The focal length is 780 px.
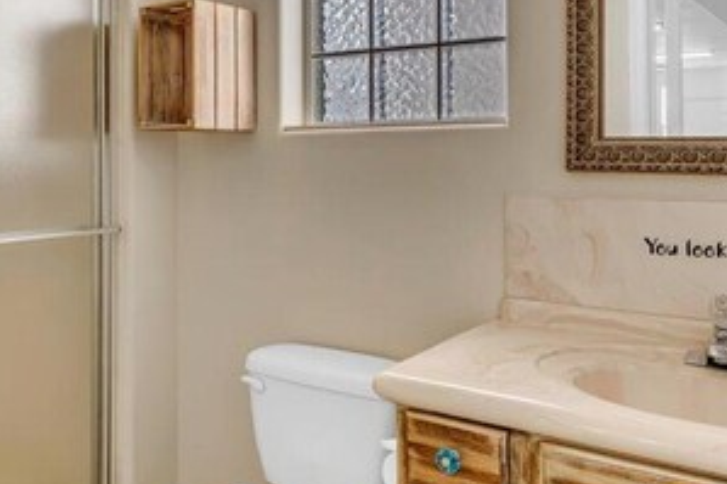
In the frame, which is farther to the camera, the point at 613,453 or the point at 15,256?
the point at 15,256

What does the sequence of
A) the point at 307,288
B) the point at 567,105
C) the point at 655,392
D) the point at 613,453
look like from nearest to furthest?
1. the point at 613,453
2. the point at 655,392
3. the point at 567,105
4. the point at 307,288

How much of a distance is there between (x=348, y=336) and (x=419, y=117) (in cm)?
61

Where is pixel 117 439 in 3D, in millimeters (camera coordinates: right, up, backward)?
(-743, -591, -2284)

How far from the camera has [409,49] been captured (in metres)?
2.12

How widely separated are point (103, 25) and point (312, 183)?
786mm

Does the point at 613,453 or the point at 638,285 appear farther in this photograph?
the point at 638,285

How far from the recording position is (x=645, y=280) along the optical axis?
1695 millimetres

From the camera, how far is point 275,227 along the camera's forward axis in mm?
2173

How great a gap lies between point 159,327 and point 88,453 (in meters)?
0.42

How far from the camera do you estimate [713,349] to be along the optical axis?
1521 mm

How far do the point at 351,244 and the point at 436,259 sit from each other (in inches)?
9.5

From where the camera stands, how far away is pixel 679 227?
1.66 m

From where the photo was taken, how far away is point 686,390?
148 centimetres

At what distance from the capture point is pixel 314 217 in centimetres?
211

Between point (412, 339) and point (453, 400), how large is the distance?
70 centimetres

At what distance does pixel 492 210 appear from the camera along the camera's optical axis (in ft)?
6.13

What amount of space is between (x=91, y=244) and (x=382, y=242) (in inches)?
34.0

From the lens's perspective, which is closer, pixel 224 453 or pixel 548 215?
pixel 548 215

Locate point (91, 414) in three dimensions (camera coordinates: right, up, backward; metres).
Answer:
(-0.81, -0.51, -2.24)

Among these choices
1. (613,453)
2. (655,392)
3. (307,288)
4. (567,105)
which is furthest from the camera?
(307,288)

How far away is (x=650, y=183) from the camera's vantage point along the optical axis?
1.71m

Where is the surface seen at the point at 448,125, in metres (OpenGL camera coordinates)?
(0.20, 0.28, -1.92)
